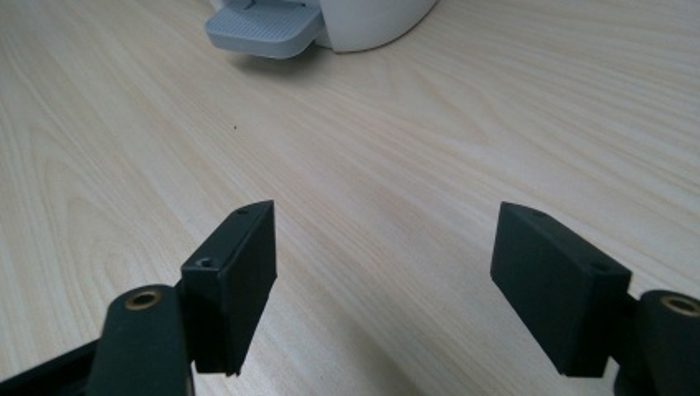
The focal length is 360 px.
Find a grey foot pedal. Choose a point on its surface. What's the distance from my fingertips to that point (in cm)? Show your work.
Where the fingertips would meet: at (377, 218), depth ≈ 11.2 cm
Grey foot pedal: at (263, 28), depth ≈ 20.1 cm
Forward = object depth − fingertip depth = 20.1 − 11.2 = 8.9 cm
Right of the fingertips ≈ -5.7 cm
Down from the fingertips ≈ -10.1 cm
Total distance = √(forward² + right² + down²) = √(8.9² + (-5.7)² + (-10.1)²) = 14.6 cm
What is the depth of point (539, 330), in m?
0.080
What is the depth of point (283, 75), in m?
0.225
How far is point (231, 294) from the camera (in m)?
0.069
